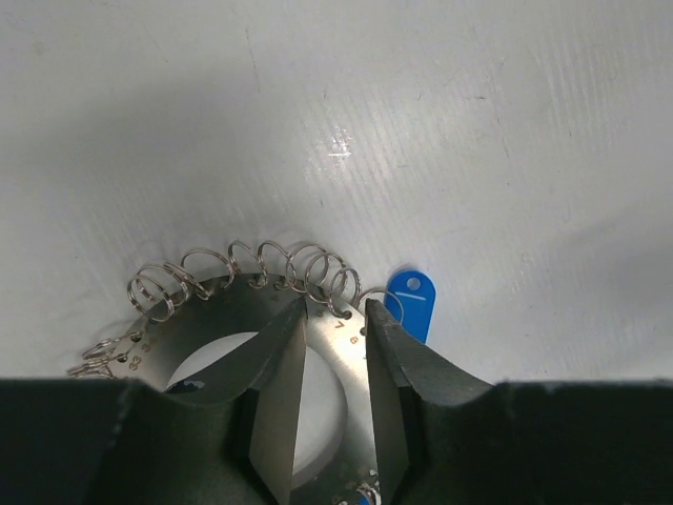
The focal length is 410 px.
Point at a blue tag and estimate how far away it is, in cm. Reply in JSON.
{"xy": [412, 286], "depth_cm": 19.2}
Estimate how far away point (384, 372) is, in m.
0.086
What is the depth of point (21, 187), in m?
0.157
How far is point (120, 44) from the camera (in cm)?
15.2
